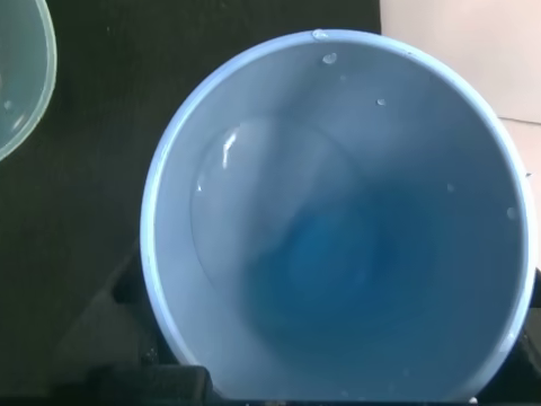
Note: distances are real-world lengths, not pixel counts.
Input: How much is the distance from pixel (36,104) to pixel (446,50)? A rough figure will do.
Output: 39 centimetres.
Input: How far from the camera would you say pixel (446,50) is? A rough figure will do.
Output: 37 centimetres.
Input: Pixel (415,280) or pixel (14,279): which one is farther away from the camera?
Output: Pixel (14,279).
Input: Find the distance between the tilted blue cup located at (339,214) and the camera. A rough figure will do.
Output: 12 centimetres.
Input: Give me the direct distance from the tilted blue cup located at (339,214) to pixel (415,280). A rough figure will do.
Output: 3 centimetres.
